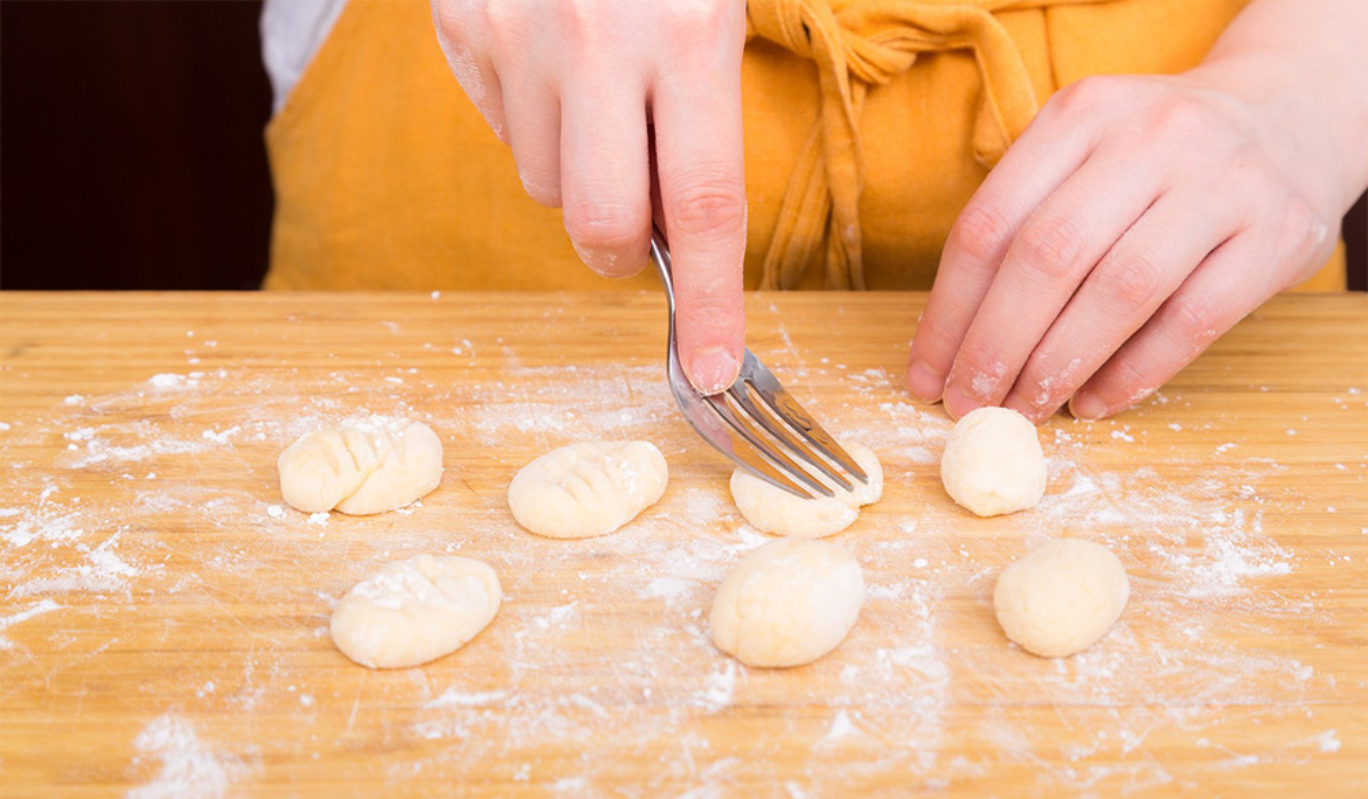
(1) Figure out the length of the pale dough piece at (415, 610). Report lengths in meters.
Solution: 0.038 m end to end.
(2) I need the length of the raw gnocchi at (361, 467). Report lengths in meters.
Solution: 0.040 m or so.
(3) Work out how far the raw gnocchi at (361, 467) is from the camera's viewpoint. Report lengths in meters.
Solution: Around 0.413 m.
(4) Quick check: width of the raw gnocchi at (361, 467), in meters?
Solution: Probably around 0.024 m.
